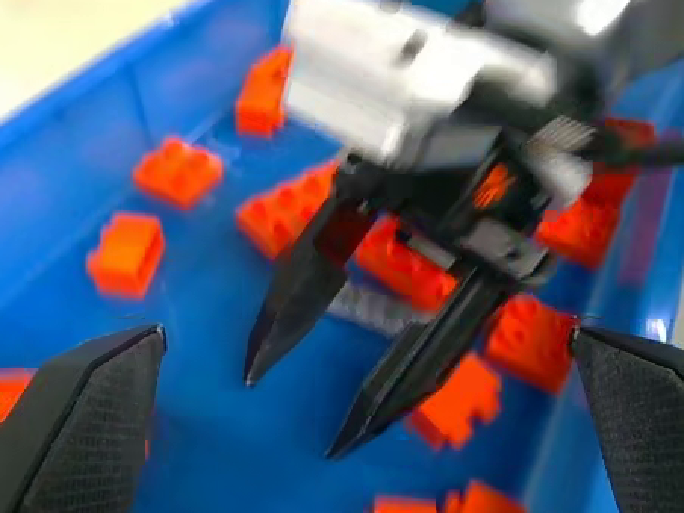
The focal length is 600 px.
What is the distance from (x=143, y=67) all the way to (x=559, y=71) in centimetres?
16.7

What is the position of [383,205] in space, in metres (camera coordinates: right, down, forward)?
(0.013, -0.015, 0.186)

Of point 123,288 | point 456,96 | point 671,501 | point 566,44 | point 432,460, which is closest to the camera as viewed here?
point 671,501

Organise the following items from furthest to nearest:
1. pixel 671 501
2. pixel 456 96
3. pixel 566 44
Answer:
pixel 566 44 > pixel 456 96 > pixel 671 501

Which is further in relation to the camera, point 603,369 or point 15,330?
point 15,330

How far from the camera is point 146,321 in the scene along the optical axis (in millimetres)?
223

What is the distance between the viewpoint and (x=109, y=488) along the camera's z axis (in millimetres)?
73

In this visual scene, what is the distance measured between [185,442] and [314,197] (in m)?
0.117

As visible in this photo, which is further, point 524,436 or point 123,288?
point 123,288

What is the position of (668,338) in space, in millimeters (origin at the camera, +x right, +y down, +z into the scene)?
(92, 23, 169)

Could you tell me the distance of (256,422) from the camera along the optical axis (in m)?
0.197

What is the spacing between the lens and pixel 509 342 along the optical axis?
0.698ft

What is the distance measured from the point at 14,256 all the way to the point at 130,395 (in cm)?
16.9

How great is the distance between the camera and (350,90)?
0.401 ft

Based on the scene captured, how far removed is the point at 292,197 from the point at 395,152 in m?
0.137

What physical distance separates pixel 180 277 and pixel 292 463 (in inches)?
3.59

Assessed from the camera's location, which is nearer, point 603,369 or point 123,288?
point 603,369

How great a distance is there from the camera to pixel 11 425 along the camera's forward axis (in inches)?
2.50

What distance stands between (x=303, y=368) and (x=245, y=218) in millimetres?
73

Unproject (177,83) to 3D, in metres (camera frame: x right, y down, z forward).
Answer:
(-0.075, -0.079, 0.274)

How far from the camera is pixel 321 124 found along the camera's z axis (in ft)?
0.417

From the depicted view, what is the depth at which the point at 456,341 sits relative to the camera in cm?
16.6

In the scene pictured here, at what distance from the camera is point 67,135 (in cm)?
22.6
